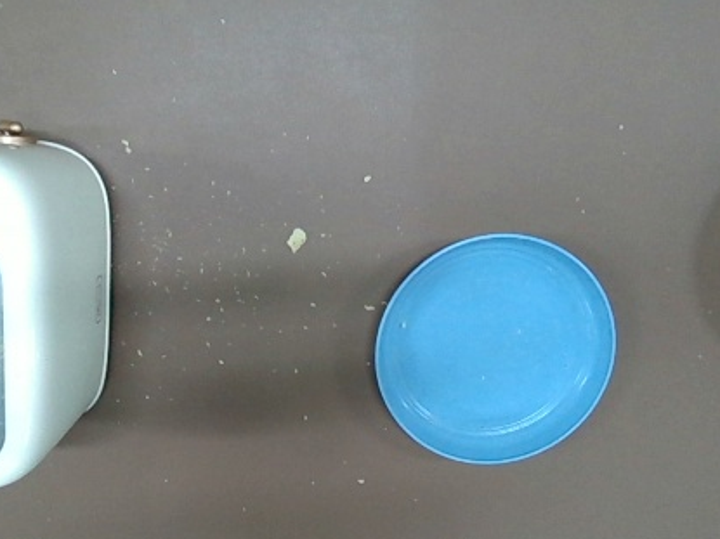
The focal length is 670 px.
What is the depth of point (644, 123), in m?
0.530
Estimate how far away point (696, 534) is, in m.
0.614
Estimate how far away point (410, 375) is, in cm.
57.3
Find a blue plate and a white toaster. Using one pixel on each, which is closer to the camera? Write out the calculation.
Blue plate: pixel (495, 352), depth ≈ 57.0 cm
White toaster: pixel (0, 215), depth ≈ 39.3 cm
Comparison: 39.3 < 57.0
Answer: white toaster
